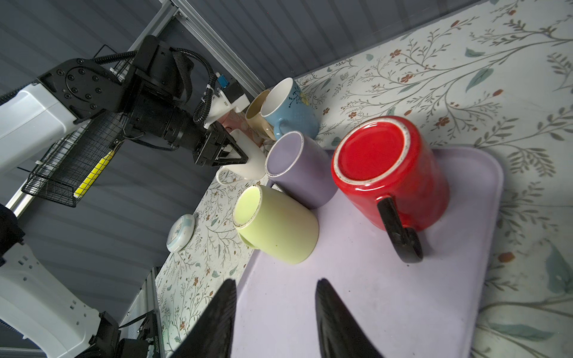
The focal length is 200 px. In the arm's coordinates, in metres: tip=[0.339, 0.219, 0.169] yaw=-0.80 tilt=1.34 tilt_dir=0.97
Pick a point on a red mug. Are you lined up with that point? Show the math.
Red mug: at (387, 173)
Where the gripper would land if it went straight down: (390, 337)
Gap right in the image ≈ 0.062 m
Gap up in the image ≈ 0.083 m
Image right, in the arm's axes = (cos(yaw), sin(yaw)) = (cos(-0.80), sin(-0.80)) = (0.697, -0.717)
Image up, in the arm's axes = (-sin(yaw), cos(yaw)) = (0.717, 0.697)
Move = gap right × image right + gap up × image up = 0.062 × (0.697, -0.717) + 0.083 × (0.717, 0.697) = (0.103, 0.013) m
New position = tip + move = (0.339, 0.219) + (0.103, 0.013) = (0.442, 0.232) m
Distance to move = √(0.103² + 0.013²) = 0.104 m
Lined up (within 0.02 m)? 0.104 ≥ 0.02, so no
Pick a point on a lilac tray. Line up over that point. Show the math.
Lilac tray: at (372, 309)
Where the gripper would land if it went straight down: (390, 337)
Gap right in the image ≈ -0.010 m
Gap up in the image ≈ 0.022 m
Image right, in the arm's axes = (cos(yaw), sin(yaw)) = (cos(-0.80), sin(-0.80)) = (0.697, -0.717)
Image up, in the arm's axes = (-sin(yaw), cos(yaw)) = (0.717, 0.697)
Move = gap right × image right + gap up × image up = -0.010 × (0.697, -0.717) + 0.022 × (0.717, 0.697) = (0.009, 0.023) m
New position = tip + move = (0.339, 0.219) + (0.009, 0.023) = (0.348, 0.242) m
Distance to move = √(0.009² + 0.023²) = 0.025 m
Lined up before moving (within 0.02 m)? 0.025 ≥ 0.02, so no
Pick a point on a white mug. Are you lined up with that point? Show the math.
White mug: at (257, 166)
Where the gripper would land if it went straight down: (390, 337)
Gap right in the image ≈ -0.159 m
Gap up in the image ≈ 0.302 m
Image right, in the arm's axes = (cos(yaw), sin(yaw)) = (cos(-0.80), sin(-0.80)) = (0.697, -0.717)
Image up, in the arm's axes = (-sin(yaw), cos(yaw)) = (0.717, 0.697)
Move = gap right × image right + gap up × image up = -0.159 × (0.697, -0.717) + 0.302 × (0.717, 0.697) = (0.106, 0.324) m
New position = tip + move = (0.339, 0.219) + (0.106, 0.324) = (0.445, 0.543) m
Distance to move = √(0.106² + 0.324²) = 0.341 m
Lined up (within 0.02 m)? 0.341 ≥ 0.02, so no
